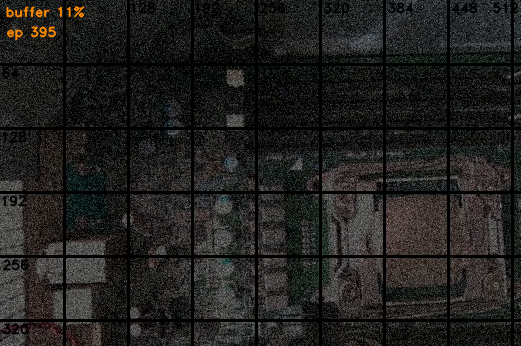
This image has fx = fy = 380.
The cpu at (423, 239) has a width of 45 millimeters.
